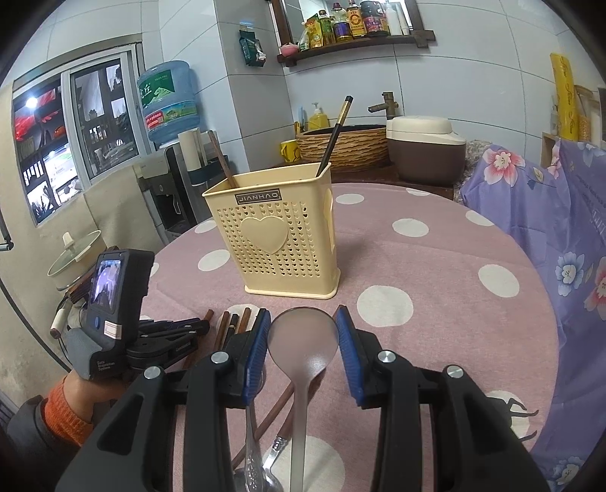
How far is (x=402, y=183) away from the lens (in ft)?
1.942

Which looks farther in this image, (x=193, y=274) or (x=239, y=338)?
(x=193, y=274)

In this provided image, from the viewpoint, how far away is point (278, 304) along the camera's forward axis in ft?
0.979

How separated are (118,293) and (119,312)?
0.015 m

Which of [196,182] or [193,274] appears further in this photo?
[196,182]

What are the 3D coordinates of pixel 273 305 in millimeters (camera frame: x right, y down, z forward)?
(-40, 66, 297)

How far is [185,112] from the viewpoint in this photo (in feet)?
2.526

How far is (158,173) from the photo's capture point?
82.7 cm

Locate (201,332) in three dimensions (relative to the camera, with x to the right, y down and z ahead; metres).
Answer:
(-0.124, 0.094, 0.252)

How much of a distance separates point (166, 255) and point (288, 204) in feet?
1.359

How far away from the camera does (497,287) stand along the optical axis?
231mm

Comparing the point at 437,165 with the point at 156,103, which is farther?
the point at 156,103

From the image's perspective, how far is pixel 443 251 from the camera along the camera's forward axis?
32.0cm

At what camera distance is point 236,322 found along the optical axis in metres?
0.280

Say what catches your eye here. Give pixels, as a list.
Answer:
- grey spoon (303, 341)

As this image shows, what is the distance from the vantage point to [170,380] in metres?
0.064

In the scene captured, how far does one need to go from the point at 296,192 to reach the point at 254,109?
920 mm

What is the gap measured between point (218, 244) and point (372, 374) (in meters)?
0.462
